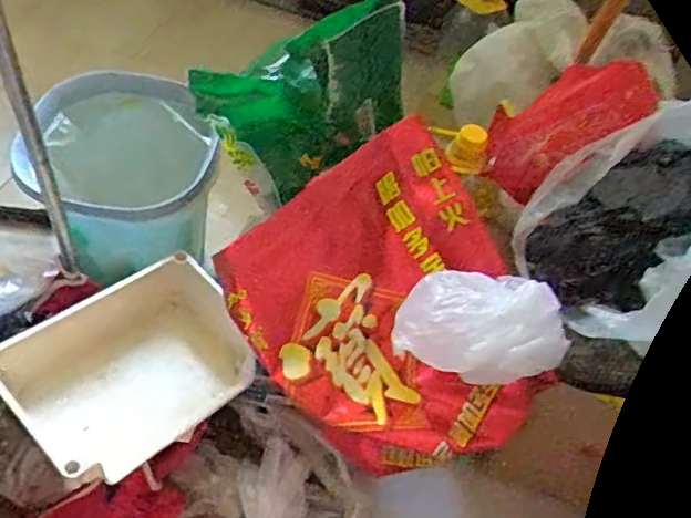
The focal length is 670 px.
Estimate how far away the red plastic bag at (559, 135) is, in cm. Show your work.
Endpoints: (486, 174), (641, 64)
Physical size ≈ 26.9 cm
Apparent size = √((641 - 486)² + (174 - 64)²) = 190 px
Depth = focal length × physical size / apparent size = 670 × 26.9 / 190 = 94.9 cm
